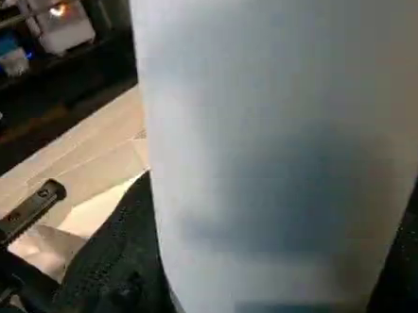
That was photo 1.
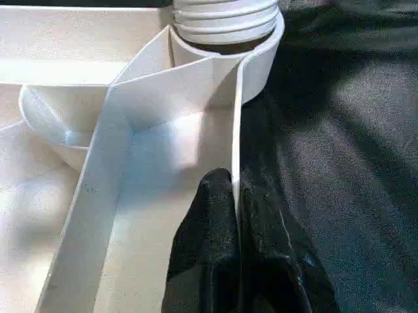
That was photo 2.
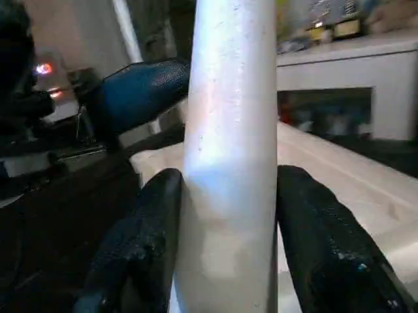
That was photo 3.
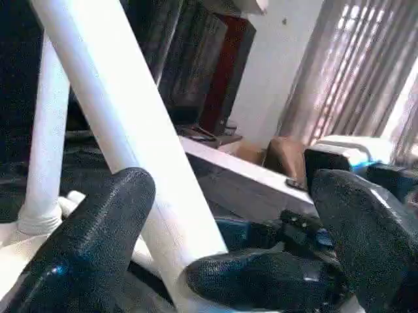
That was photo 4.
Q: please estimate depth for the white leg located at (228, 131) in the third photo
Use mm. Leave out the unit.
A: 92
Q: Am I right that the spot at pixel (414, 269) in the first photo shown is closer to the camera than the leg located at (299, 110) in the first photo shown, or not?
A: nope
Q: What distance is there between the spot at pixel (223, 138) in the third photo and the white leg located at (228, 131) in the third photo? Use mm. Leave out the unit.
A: 3
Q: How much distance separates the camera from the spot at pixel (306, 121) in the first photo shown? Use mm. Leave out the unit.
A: 46
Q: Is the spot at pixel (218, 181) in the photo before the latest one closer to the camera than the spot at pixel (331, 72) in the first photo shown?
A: nope
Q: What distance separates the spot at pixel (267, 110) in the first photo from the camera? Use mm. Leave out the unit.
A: 46
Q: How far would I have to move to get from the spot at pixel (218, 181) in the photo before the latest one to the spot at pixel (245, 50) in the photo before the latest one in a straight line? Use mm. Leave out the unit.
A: 53
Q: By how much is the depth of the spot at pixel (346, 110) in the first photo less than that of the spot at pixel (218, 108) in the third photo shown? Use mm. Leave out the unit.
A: 49
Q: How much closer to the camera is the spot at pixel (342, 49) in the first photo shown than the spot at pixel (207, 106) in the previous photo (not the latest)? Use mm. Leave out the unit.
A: 56
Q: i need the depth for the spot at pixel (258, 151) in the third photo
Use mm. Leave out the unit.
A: 93
